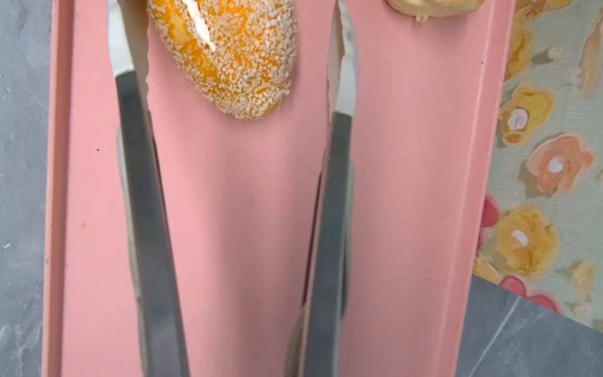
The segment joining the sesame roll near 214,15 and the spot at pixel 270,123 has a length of 8.1 cm.
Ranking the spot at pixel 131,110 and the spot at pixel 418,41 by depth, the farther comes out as the spot at pixel 418,41.
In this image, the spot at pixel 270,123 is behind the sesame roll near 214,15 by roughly 7.4 cm.
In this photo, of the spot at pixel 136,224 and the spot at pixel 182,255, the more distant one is the spot at pixel 182,255.
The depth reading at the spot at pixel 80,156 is 18.7 cm.
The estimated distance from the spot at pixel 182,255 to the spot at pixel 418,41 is 18.7 cm.
